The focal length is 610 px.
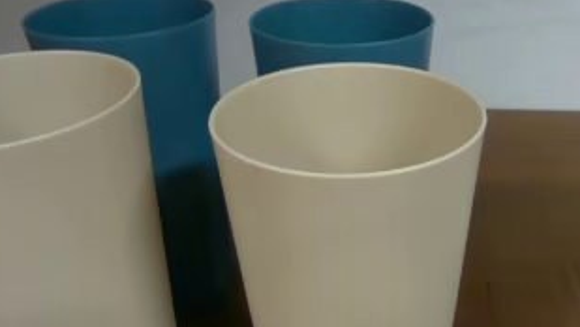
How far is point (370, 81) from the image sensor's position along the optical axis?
242mm

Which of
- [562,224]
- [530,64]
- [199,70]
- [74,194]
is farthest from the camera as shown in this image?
[530,64]

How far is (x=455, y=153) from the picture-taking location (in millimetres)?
171

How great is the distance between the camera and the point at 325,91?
0.244 metres

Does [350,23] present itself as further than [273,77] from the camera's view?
Yes

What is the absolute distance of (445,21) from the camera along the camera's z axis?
1.907ft

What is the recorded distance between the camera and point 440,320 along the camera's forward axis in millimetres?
208

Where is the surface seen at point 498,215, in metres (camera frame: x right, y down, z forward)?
(0.156, 0.039, 0.438)

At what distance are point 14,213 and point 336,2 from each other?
198 millimetres

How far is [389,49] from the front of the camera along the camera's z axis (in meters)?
0.270

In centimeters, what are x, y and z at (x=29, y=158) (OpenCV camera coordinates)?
(-7.7, -0.1, 20.0)

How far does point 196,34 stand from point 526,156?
33.0cm

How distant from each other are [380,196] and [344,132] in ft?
0.283

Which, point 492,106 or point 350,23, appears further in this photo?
point 492,106

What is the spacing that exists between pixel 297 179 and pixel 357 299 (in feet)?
0.155

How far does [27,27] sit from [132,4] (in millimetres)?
61

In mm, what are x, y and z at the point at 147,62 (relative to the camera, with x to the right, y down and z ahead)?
(-63, -45, 295)

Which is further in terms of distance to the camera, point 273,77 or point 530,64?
point 530,64

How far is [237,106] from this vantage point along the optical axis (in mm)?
217

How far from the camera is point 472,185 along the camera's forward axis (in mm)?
192

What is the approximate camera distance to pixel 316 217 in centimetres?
17.4

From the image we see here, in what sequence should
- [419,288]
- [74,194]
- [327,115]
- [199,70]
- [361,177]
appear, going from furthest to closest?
[199,70]
[327,115]
[74,194]
[419,288]
[361,177]

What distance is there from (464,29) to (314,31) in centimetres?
30.0
